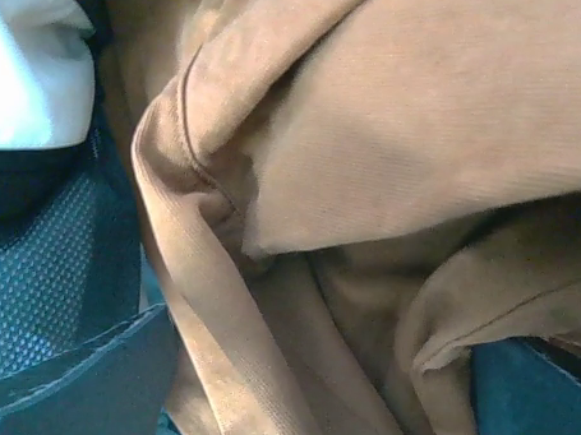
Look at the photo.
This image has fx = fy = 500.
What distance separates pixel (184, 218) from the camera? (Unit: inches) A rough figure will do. About 5 inches.
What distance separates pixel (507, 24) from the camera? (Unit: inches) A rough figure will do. About 4 inches.
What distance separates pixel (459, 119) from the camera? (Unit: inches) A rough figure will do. About 4 inches.
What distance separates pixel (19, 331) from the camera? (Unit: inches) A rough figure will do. About 7 inches.
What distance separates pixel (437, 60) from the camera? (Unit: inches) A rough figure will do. About 4 inches.
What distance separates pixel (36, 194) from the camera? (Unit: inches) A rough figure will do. About 8 inches.
